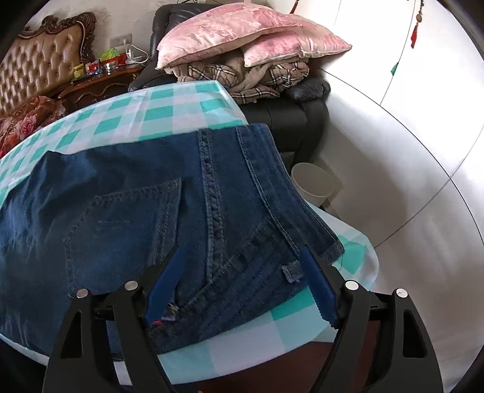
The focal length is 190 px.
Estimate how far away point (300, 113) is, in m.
0.736
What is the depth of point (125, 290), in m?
0.061
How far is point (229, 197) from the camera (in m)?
0.165
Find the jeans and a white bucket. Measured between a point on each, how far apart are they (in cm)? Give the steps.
Jeans: pixel (91, 217), depth ≈ 14.4 cm
White bucket: pixel (311, 182), depth ≈ 91.3 cm
Difference across the image ≈ 52.0 cm
Depth difference = 91.3 − 14.4 = 76.9 cm
Distance = √(difference across the image² + depth difference²) = √(52.0² + 76.9²) = 92.8 cm
